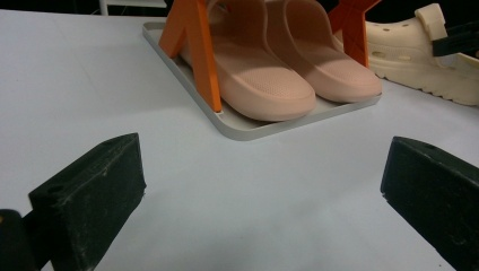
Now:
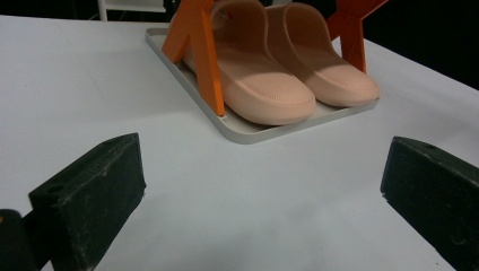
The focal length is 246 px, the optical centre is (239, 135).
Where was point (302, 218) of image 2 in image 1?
[299, 217]
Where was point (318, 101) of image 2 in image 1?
[318, 96]
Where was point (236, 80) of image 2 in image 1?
[234, 75]
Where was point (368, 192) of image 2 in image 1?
[369, 191]
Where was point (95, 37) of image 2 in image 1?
[91, 32]
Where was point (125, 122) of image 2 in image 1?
[120, 118]
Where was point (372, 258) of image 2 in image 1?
[371, 259]
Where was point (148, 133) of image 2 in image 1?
[143, 130]
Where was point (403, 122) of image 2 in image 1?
[406, 118]
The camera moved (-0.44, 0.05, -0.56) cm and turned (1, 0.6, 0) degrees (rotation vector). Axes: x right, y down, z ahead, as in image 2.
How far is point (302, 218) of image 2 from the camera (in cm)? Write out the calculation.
In image 1: (299, 217)
Lens distortion: small
With the camera's turn undone = (299, 217) rotated by (-1, -0.6, 0) degrees = (297, 222)
Parallax in x = 297 - 302 = -5 px, too small to triangulate
Depth by eye: about 16.7 cm
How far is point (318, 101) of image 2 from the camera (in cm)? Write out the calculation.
In image 1: (318, 96)
Lens distortion: small
With the camera's turn undone = (318, 96) rotated by (-1, -0.6, 0) degrees = (315, 101)
Parallax in x = 315 - 318 = -3 px, too small to triangulate
Depth by eye: about 30.1 cm
